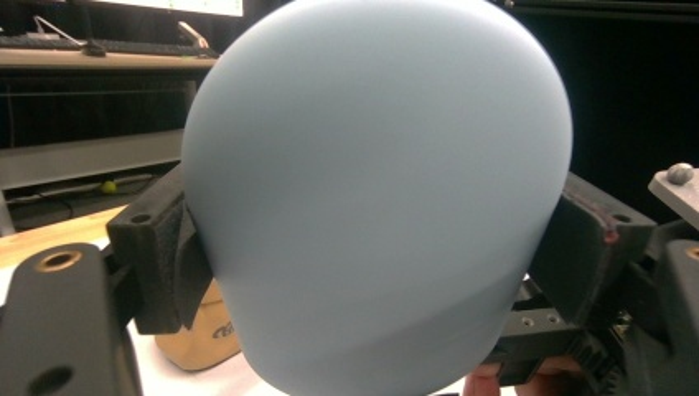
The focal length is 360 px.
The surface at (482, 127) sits 0.070 m from the camera.
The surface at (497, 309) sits 0.090 m from the camera.
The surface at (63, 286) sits 0.063 m from the camera.
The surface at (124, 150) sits 1.525 m from the camera.
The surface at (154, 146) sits 1.611 m from the camera.
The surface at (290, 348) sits 0.090 m from the camera.
